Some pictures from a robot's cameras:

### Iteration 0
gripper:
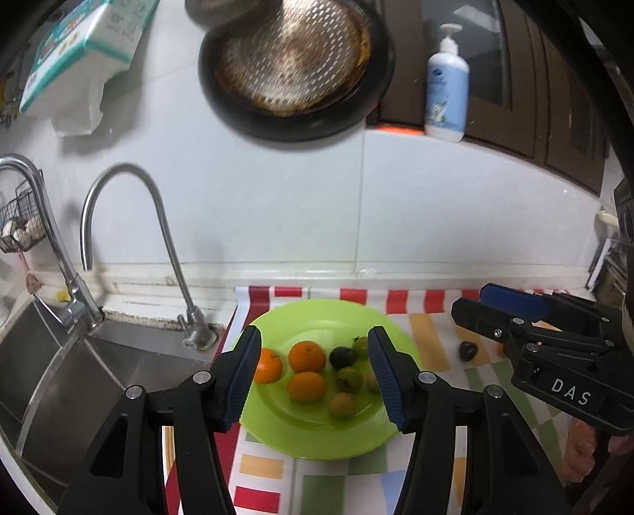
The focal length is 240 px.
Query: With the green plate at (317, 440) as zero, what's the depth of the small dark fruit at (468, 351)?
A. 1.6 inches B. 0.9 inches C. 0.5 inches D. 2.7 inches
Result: D
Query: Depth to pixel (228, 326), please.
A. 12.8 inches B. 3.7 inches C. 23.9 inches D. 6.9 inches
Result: A

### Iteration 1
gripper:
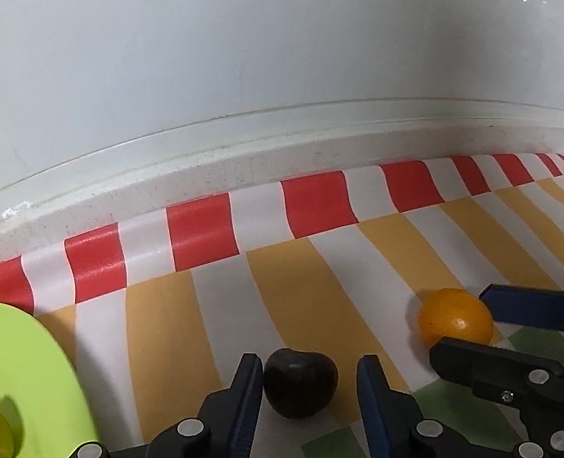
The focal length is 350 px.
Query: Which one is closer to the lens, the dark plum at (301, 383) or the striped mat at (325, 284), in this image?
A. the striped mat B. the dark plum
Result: B
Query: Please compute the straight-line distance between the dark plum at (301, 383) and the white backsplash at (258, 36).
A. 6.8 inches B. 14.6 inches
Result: A
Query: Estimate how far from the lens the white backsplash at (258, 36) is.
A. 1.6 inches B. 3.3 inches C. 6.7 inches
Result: C
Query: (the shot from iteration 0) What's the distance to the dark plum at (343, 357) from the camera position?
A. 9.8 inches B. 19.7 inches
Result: A
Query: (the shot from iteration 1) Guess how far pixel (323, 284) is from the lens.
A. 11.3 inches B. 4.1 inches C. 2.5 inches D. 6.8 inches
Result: D
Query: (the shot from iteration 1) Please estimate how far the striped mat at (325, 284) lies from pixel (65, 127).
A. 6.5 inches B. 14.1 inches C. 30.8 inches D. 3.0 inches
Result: A
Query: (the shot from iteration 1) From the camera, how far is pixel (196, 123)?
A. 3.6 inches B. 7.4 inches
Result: B
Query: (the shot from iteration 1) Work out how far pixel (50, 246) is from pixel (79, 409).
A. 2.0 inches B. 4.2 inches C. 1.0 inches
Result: B
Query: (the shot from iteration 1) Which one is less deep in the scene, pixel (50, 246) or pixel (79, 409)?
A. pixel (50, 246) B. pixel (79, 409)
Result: B
